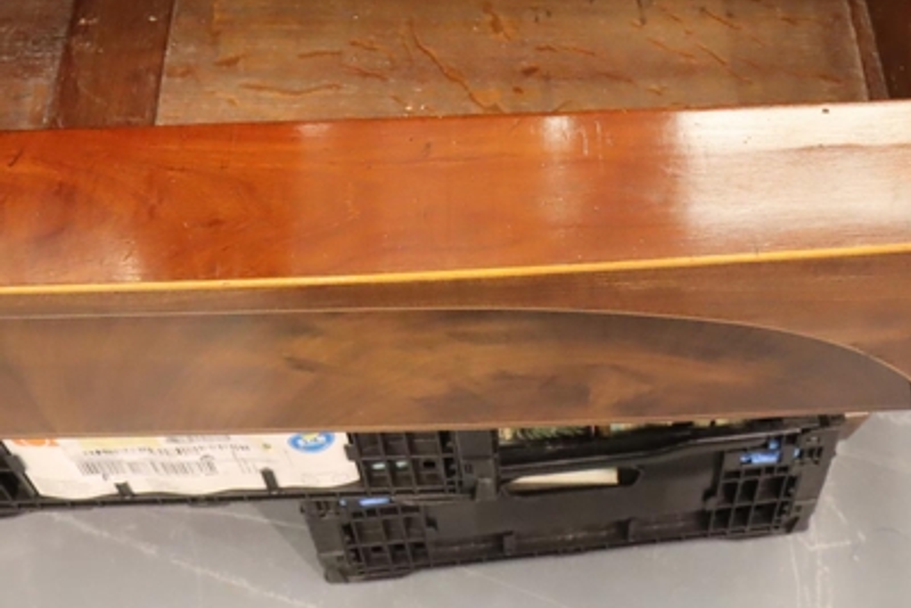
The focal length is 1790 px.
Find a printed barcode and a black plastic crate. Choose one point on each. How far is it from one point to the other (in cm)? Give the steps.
Printed barcode: at (146, 467), depth ~ 115.4 cm
Black plastic crate: at (593, 513), depth ~ 119.8 cm
Offset in the image plane ~ 29.0 cm
Depth offset = 119.8 - 115.4 = 4.4 cm
Distance = sqrt(offset in the image plane**2 + depth offset**2) = sqrt(29.0**2 + 4.4**2) = 29.3 cm
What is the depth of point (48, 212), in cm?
81.6
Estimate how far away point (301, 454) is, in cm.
111.7
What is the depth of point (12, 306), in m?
0.810
